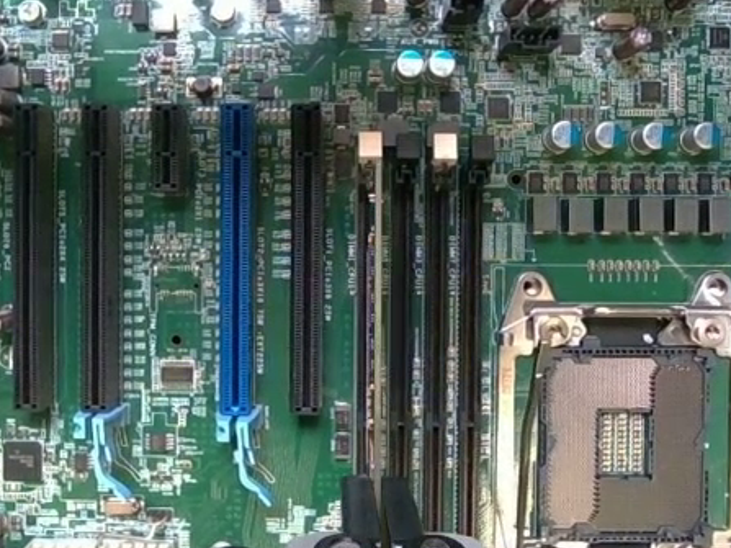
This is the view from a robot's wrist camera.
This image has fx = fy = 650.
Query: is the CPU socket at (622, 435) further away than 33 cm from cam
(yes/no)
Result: No.
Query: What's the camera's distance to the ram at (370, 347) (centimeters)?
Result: 19.5
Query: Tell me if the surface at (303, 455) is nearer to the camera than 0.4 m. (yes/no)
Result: Yes.
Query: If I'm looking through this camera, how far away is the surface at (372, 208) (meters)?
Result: 0.193
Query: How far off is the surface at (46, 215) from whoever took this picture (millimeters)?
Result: 186
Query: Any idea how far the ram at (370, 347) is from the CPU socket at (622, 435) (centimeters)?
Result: 8.1
